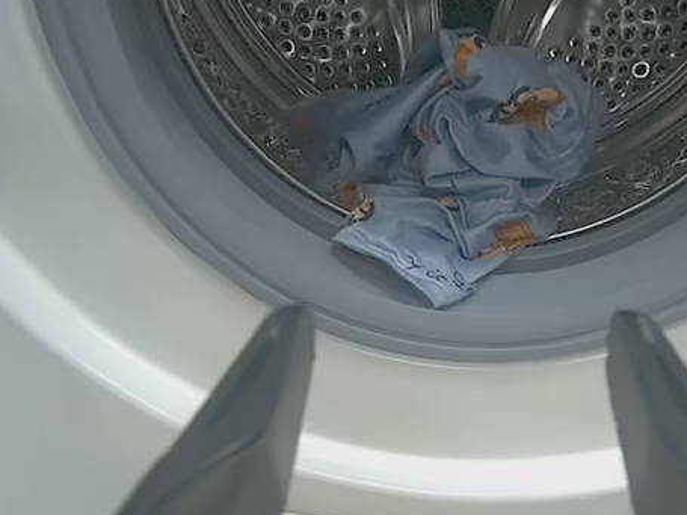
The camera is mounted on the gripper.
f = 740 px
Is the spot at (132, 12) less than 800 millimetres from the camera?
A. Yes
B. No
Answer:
A
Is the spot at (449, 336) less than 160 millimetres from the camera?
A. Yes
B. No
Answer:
B
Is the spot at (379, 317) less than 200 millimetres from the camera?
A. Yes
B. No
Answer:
B
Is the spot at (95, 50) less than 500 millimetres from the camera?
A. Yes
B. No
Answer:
A
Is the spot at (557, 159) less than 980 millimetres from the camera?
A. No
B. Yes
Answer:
B
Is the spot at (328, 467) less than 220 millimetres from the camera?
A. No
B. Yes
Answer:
A
